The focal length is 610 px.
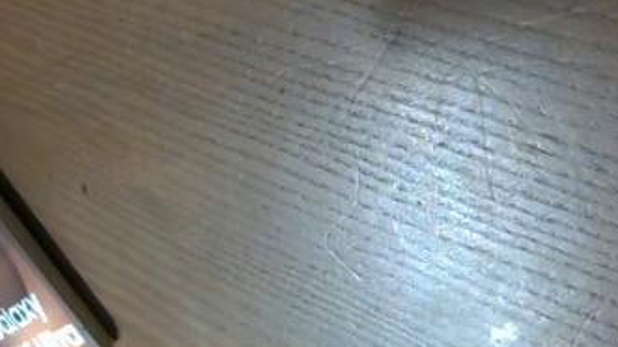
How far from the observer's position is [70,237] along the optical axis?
0.744ft

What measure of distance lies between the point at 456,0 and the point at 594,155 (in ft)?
0.144

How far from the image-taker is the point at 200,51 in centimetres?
16.4

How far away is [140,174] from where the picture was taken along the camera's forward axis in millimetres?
195

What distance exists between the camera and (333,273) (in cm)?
17.5

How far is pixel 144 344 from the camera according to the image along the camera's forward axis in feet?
0.766

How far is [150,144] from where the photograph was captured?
187mm

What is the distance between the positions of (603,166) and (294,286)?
94 millimetres

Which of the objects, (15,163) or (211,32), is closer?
(211,32)

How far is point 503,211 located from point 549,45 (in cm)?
4.0

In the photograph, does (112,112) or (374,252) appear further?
(112,112)

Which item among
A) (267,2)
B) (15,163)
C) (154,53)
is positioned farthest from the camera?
(15,163)

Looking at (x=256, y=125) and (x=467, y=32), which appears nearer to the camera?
(x=467, y=32)

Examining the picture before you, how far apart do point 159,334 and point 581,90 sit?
0.170 m

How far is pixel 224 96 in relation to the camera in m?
0.166

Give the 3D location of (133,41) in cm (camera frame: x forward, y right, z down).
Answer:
(17.3, -5.1, -3.8)

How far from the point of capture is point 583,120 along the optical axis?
0.417 feet

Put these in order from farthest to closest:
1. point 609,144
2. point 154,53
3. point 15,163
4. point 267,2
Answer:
point 15,163 > point 154,53 > point 267,2 > point 609,144

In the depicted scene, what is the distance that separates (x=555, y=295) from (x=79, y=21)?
151 mm

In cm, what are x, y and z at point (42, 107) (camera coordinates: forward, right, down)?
(20.3, -9.1, -2.3)

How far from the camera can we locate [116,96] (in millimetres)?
185

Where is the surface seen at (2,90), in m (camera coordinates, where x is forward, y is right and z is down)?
(0.209, -0.107, -0.029)

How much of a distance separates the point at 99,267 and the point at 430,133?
14.3cm
